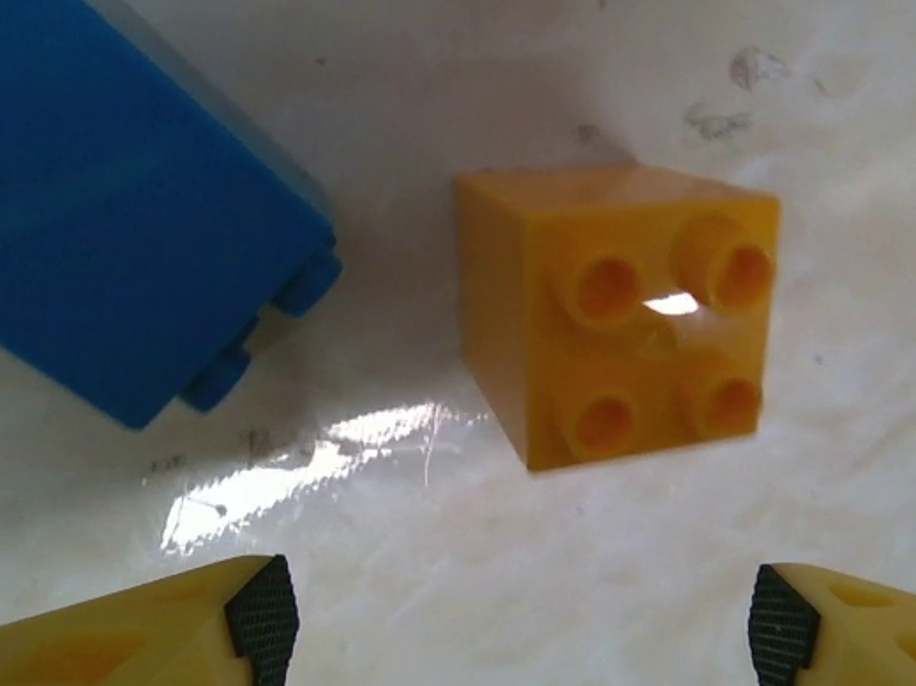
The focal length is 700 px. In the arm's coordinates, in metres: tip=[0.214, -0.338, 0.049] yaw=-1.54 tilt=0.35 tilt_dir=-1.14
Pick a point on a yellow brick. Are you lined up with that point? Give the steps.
Yellow brick: at (618, 283)
Spot straight below the gripper: (463, 474)
Offset right in the picture ≈ 0.008 m
Offset up in the picture ≈ 0.044 m
Picture right, in the arm's axes = (cos(yaw), sin(yaw)) = (cos(-1.54), sin(-1.54)) = (0.031, -1.000)
Picture up, in the arm's axes = (-sin(yaw), cos(yaw)) = (1.000, 0.031)
Move = offset right · picture right + offset up · picture up = 0.008 · (0.031, -1.000) + 0.044 · (1.000, 0.031) = (0.044, -0.007) m
Goal = tip + move = (0.214, -0.338) + (0.044, -0.007) = (0.258, -0.345) m
Length of the move = √(0.044² + (-0.007)²) = 0.045 m
Lined up (within 0.02 m)? 0.045 ≥ 0.02, so no
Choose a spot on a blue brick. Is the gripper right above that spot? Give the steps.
Blue brick: at (131, 237)
Spot straight below the gripper: (463, 474)
Offset right in the picture ≈ -0.040 m
Offset up in the picture ≈ 0.050 m
Picture right, in the arm's axes = (cos(yaw), sin(yaw)) = (cos(-1.54), sin(-1.54)) = (0.031, -1.000)
Picture up, in the arm's axes = (-sin(yaw), cos(yaw)) = (1.000, 0.031)
Move = offset right · picture right + offset up · picture up = -0.040 · (0.031, -1.000) + 0.050 · (1.000, 0.031) = (0.049, 0.042) m
Goal = tip + move = (0.214, -0.338) + (0.049, 0.042) = (0.263, -0.296) m
Length of the move = √(0.049² + 0.042²) = 0.065 m
Lined up (within 0.02 m)? 0.065 ≥ 0.02, so no
